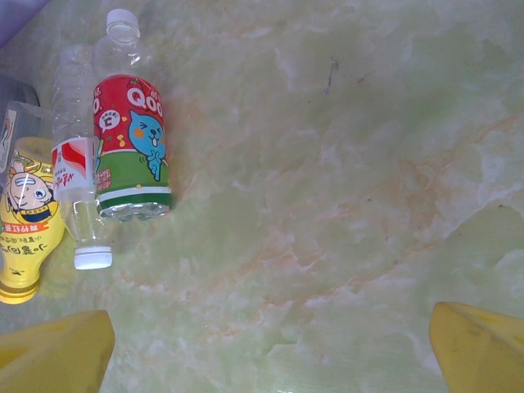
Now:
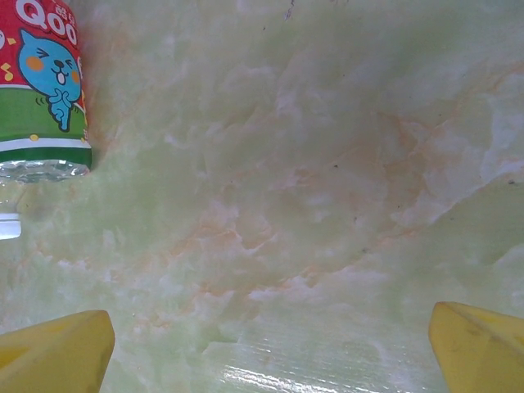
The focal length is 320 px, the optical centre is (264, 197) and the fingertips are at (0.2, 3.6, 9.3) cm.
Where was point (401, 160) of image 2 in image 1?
[418, 193]
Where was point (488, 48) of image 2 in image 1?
[473, 113]
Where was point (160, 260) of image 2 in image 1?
[229, 280]
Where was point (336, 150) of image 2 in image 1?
[369, 188]
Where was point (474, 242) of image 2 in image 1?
[478, 251]
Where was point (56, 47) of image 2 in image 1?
[151, 120]
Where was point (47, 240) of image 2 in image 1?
[129, 269]
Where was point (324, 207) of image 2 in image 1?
[362, 231]
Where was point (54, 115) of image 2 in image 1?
[151, 169]
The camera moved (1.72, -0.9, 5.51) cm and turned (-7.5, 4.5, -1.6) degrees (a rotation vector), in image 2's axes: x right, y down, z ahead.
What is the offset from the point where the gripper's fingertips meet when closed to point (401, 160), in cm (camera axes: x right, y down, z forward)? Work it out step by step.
Same point in image 1: (418, 193)
Lens distortion: small
Without the rotation = (418, 193) rotated by (7.5, -4.5, 1.6) degrees = (390, 156)
Disparity in x = 390 − 401 = -11 px
Pixels from centre = 390 − 264 = 126 px
Depth = (focal length × move right − pixels from centre × move ahead) / disparity = (320 × 1.72 − 126 × 5.51) / (-11) = (550.4 − 694.26) / (-11) = -143.86 / (-11) = 13.1 cm
Right of the camera = (x − centre x) × depth / focal length = (401 − 264) × 13.1 / 320 = 5.6 cm
Down from the camera = (y − centre y) × depth / focal length = (160 − 197) × 13.1 / 320 = -1.5 cm
Offset = (right, down, depth) − fingertips = (5.6, -1.5, 13.1) − (0.2, 3.6, 9.3) = (5.4, -5.1, 3.8) cm
Between the fingers? no
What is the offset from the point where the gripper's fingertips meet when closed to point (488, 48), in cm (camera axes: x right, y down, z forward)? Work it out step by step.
Same point in image 1: (473, 113)
Lens distortion: small
Without the rotation = (473, 113) rotated by (7.5, -4.5, 1.6) degrees = (449, 77)
Disparity in x = 449 − 488 = -39 px
Pixels from centre = 449 − 264 = 185 px
Depth = (focal length × move right − pixels from centre × move ahead) / disparity = (320 × 1.72 − 185 × 5.51) / (-39) = (550.4 − 1019.35) / (-39) = -468.95 / (-39) = 12.0 cm
Right of the camera = (x − centre x) × depth / focal length = (488 − 264) × 12.0 / 320 = 8.4 cm
Down from the camera = (y − centre y) × depth / focal length = (48 − 197) × 12.0 / 320 = -5.6 cm
Offset = (right, down, depth) − fingertips = (8.4, -5.6, 12.0) − (0.2, 3.6, 9.3) = (8.2, -9.2, 2.7) cm
Between the fingers? no
